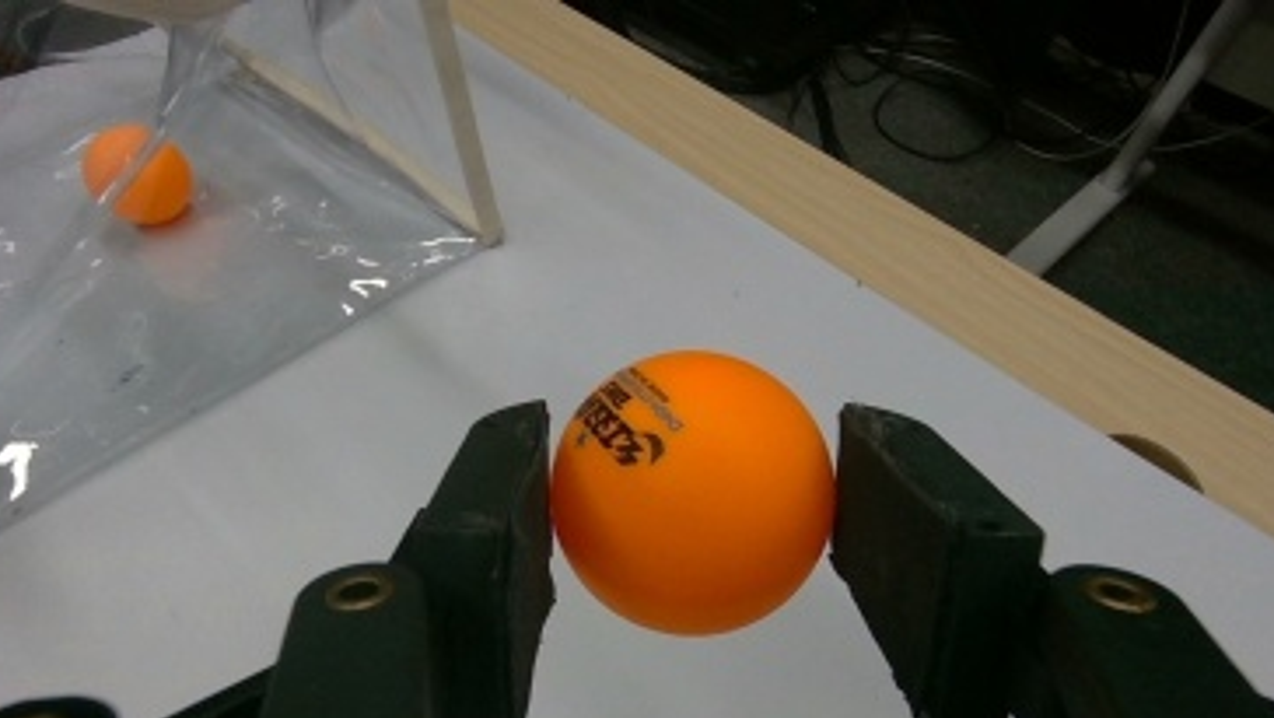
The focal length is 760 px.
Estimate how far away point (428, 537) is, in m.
0.071
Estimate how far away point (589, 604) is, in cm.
25.6
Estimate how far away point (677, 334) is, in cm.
32.8
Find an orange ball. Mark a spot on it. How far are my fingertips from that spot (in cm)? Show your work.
Where the fingertips would meet: pixel (692, 463), depth ~ 11.2 cm
Orange ball: pixel (691, 474), depth ~ 8.3 cm
Forward = object depth - fingertip depth = 8.3 - 11.2 = -2.9 cm
Right of the fingertips ~ -0.2 cm
Down from the fingertips ~ 0.0 cm
Straight-line distance = sqrt(forward**2 + right**2 + down**2) = sqrt((-2.9)**2 + (-0.2)**2 + 0.0**2) = 2.9 cm
